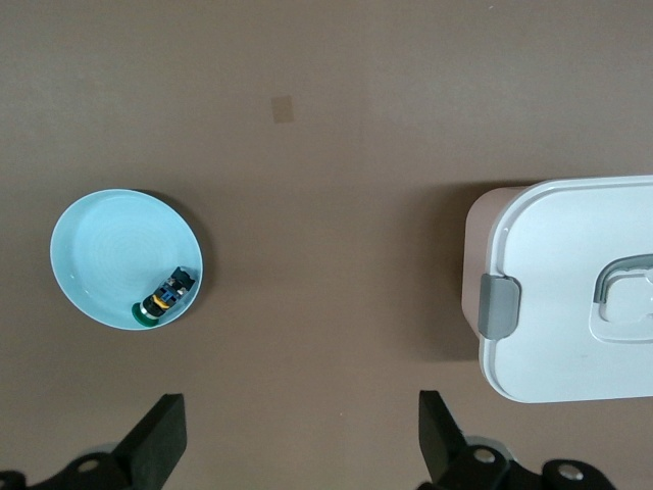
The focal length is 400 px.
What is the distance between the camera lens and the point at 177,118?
467 millimetres

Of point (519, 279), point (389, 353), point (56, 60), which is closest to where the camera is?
point (519, 279)

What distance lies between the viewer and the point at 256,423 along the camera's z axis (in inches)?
23.36

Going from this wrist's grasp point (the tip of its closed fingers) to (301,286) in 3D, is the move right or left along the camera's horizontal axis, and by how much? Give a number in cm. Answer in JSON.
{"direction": "left", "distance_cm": 2.8}

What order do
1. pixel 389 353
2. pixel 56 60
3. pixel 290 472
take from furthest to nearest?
pixel 290 472 → pixel 389 353 → pixel 56 60

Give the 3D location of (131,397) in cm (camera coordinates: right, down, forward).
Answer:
(-29.0, 21.6, 57.2)

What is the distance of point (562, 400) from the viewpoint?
0.421 metres

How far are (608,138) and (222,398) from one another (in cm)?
62.8

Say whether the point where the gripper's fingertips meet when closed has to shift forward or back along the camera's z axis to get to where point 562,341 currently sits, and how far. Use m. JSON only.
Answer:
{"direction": "forward", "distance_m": 0.234}

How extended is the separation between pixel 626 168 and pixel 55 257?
2.421 feet

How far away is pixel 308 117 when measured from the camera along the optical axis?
473mm

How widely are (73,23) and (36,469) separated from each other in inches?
24.82

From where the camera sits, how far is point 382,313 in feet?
1.805

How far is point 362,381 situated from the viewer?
0.580m

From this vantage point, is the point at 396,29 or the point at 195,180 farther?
the point at 195,180

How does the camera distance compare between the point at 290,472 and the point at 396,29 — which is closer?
the point at 396,29

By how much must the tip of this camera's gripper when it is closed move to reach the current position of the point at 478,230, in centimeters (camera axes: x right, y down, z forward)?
(17.3, -8.3, 26.8)

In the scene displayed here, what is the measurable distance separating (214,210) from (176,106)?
0.130m

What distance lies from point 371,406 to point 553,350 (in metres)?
0.287

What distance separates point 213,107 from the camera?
466 mm

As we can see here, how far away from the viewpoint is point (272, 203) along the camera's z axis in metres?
0.500

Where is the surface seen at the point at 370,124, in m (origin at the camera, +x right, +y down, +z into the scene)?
(0.050, -0.152, 0.478)

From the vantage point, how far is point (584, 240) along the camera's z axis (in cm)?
36.8

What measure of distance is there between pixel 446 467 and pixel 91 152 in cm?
51.7

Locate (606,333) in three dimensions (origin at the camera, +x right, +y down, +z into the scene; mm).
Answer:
(282, 86, 400)

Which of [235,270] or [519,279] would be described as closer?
[519,279]

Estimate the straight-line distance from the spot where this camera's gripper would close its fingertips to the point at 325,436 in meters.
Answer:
0.495
